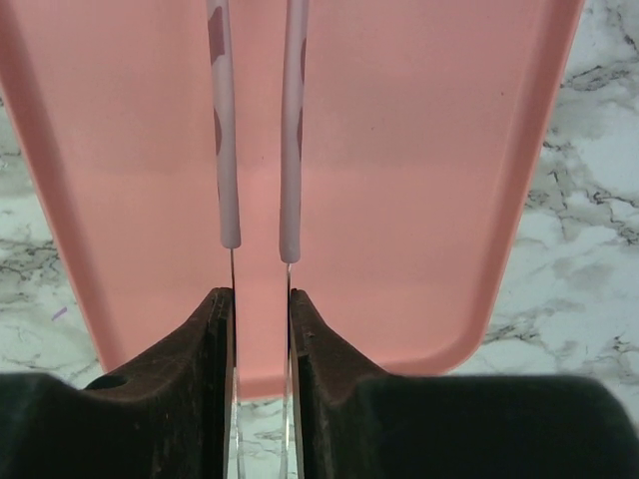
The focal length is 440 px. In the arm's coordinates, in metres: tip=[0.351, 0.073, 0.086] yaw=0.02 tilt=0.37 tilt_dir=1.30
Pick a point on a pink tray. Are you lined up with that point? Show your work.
Pink tray: at (410, 150)
Going straight down, the gripper lands at: (251, 211)
Offset right in the picture ~ 0.075 m
Offset up in the picture ~ 0.029 m
Picture right, in the arm's axes = (cos(yaw), sin(yaw)) = (cos(0.02), sin(0.02)) = (1.000, 0.020)
Picture up, in the arm's axes = (-sin(yaw), cos(yaw)) = (-0.020, 1.000)
Move = offset right * picture right + offset up * picture up = 0.075 * (1.000, 0.020) + 0.029 * (-0.020, 1.000) = (0.074, 0.031) m
Goal = tip + move = (0.351, 0.073) + (0.074, 0.031) = (0.425, 0.104) m
Distance to move = sqrt(0.074**2 + 0.031**2) = 0.080 m
Lined up (within 0.02 m)? 0.080 >= 0.02, so no
